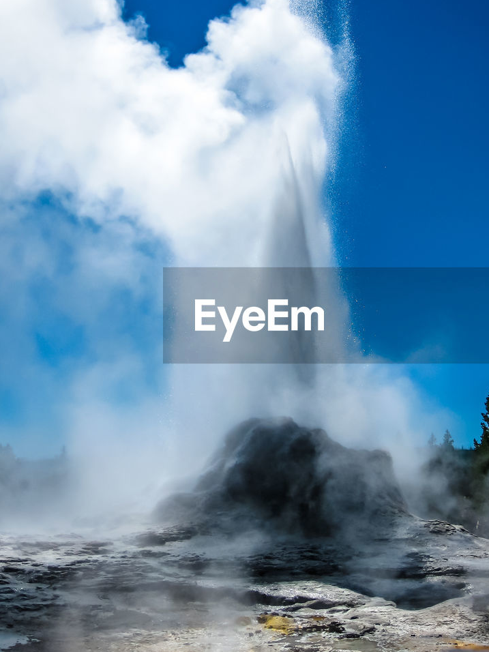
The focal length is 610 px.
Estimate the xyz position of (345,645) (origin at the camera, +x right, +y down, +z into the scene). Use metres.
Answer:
(1.38, 4.37, 8.39)

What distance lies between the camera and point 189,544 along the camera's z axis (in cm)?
1295

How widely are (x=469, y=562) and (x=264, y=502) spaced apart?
490 cm

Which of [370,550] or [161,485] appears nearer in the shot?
[370,550]

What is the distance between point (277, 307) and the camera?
18.9m

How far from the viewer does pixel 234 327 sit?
19019mm

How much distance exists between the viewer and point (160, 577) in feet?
36.4

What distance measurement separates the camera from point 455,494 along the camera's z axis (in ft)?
95.8

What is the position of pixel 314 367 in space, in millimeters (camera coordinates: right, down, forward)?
(2098, 1266, 18160)

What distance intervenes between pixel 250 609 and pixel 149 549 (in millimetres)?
3222

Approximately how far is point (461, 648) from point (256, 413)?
392 inches

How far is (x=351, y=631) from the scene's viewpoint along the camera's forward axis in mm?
8895

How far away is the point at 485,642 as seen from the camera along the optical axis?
8563 mm

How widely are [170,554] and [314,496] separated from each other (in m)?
3.91

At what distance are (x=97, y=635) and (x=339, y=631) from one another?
3.45 metres

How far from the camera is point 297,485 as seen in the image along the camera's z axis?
48.7 feet

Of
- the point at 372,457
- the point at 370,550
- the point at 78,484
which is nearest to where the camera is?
the point at 370,550

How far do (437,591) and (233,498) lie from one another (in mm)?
5471

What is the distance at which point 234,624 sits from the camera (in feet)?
30.8

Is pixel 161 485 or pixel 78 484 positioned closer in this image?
pixel 161 485

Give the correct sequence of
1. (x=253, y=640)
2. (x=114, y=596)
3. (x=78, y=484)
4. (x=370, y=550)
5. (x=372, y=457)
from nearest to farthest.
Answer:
1. (x=253, y=640)
2. (x=114, y=596)
3. (x=370, y=550)
4. (x=372, y=457)
5. (x=78, y=484)

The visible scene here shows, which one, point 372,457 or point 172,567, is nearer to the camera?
point 172,567

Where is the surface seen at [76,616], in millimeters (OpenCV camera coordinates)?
(-2512, 4364, 9328)
